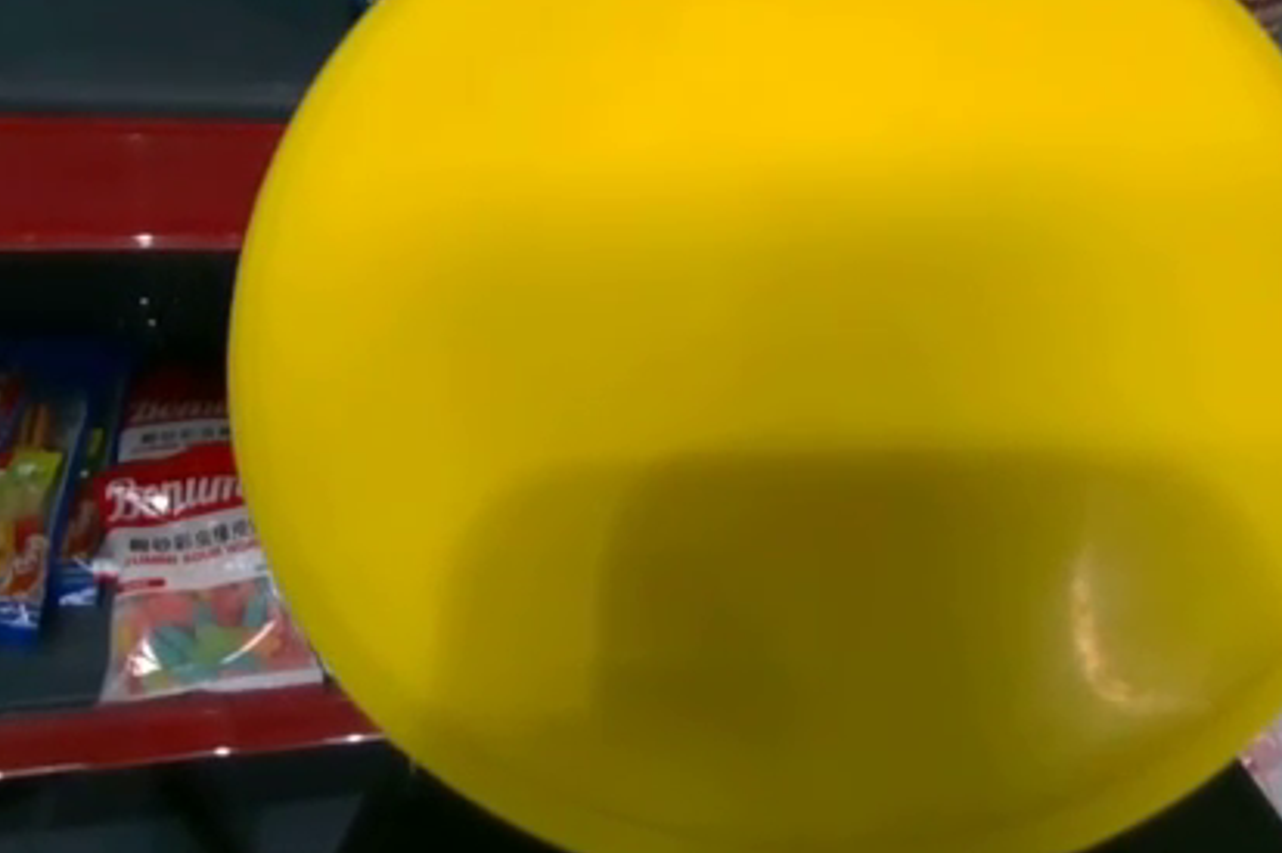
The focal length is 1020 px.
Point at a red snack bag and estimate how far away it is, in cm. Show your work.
Position in the image: (203, 631)
Edges: (192, 452), (213, 690)
Span in the image = sqrt((213 - 192)**2 + (690 - 452)**2) = 239 px
True span ~ 16.3 cm
Depth = focal length * true span / span in the image = 1020 * 16.3 / 239 = 69.6 cm
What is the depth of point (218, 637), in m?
0.648
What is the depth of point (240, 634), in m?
0.651
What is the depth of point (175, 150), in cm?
31.3
